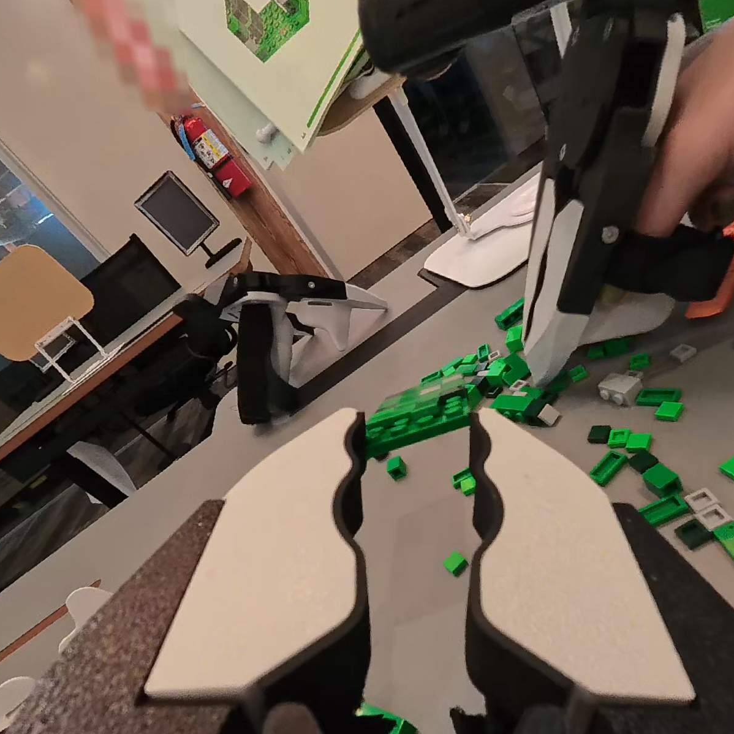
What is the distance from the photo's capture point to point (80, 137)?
344.3cm

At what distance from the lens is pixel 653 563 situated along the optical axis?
7.2cm

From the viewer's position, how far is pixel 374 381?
1.275 ft

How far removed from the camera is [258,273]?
17.10 inches

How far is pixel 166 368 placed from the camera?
1712 mm

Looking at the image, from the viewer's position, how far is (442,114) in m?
3.798

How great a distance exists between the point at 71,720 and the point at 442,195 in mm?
491

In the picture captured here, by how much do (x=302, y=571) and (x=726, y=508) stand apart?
5.77 inches

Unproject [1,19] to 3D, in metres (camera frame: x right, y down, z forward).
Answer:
(-1.936, -1.811, 3.234)

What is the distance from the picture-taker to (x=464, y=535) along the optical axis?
8.03 inches

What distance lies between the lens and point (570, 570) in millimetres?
72

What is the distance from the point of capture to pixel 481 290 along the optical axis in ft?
1.323

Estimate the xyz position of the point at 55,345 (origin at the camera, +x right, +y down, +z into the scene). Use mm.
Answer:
(-1025, -48, 1791)

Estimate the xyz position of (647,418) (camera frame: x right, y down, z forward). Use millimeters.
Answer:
(118, 22, 196)

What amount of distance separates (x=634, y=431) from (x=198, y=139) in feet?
7.806

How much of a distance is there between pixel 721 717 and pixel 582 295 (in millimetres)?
173

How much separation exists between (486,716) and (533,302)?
18.6 centimetres

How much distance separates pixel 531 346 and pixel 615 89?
102 millimetres
